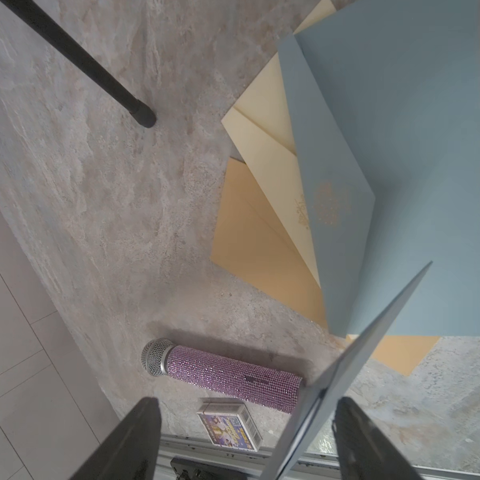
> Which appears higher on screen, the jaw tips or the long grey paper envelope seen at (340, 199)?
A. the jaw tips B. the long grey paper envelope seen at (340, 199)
B
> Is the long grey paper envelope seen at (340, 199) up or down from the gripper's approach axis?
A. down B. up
B
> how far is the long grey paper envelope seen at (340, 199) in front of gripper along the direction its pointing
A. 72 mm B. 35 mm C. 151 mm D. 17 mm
C
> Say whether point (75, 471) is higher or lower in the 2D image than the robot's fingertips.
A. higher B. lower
B
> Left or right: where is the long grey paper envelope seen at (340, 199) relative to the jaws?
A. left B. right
B
